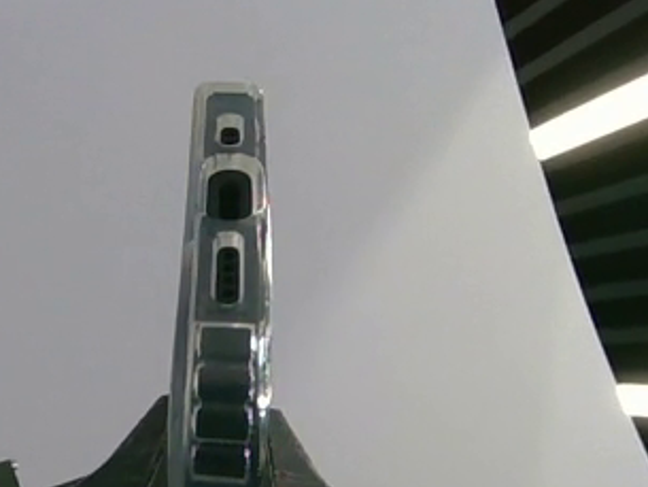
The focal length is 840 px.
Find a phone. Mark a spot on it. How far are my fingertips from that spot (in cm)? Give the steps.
Where the fingertips would meet: pixel (224, 420), depth ≈ 14.9 cm
Phone: pixel (222, 358), depth ≈ 10.4 cm
Forward = object depth − fingertip depth = 10.4 − 14.9 = -4.5 cm
Right of the fingertips ≈ 0.1 cm
Down from the fingertips ≈ -1.3 cm
Distance = √(forward² + right² + down²) = √((-4.5)² + 0.1² + (-1.3)²) = 4.7 cm
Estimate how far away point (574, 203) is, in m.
2.68
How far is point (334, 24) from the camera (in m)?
0.85
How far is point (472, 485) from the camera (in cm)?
86.0
